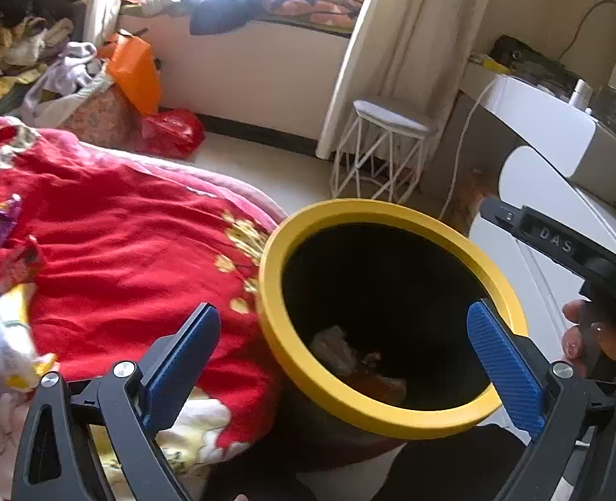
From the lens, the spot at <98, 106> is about 40 in away.
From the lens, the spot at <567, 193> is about 17 in away.
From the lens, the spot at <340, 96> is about 43 in away.
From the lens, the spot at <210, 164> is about 52 in away.
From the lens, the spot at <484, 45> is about 38 in away.
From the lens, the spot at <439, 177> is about 55 in away.
